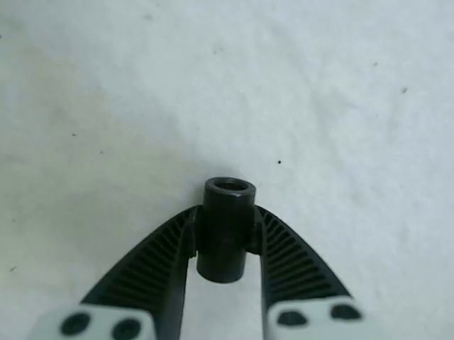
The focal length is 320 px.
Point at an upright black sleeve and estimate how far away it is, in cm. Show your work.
Pixel: (228, 227)
Edges: (222, 283), (234, 178)
Apparent size = √((234 − 222)² + (283 − 178)²) = 106 px
Actual size ≈ 3.8 cm
Depth = focal length × actual size ÷ apparent size = 320 × 3.8 ÷ 106 = 11.5 cm
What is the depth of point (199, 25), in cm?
10.5
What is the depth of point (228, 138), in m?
0.114
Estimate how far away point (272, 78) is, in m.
0.109
